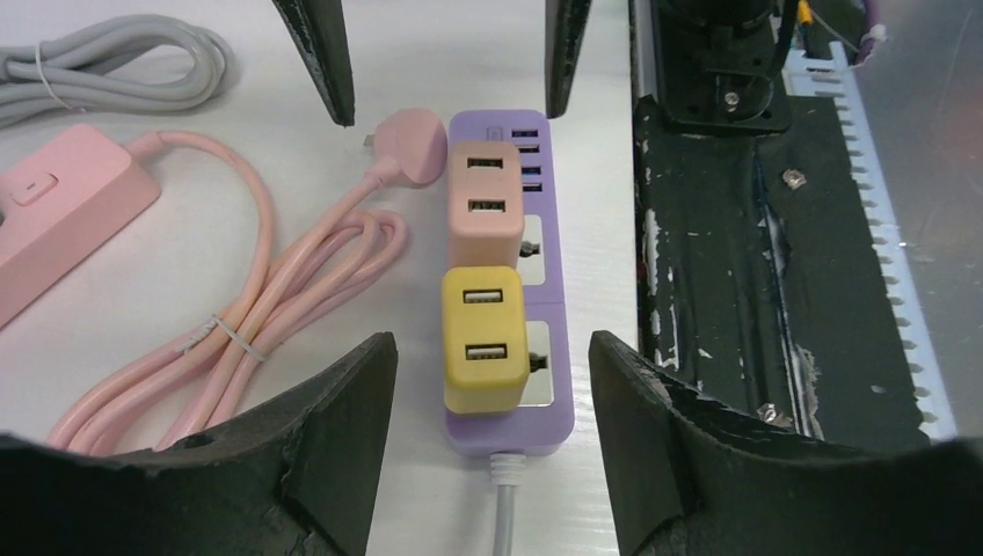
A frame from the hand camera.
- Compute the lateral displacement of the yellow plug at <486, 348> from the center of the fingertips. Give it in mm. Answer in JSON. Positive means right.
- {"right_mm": -2}
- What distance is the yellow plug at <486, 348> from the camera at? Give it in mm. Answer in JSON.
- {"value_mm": 150}
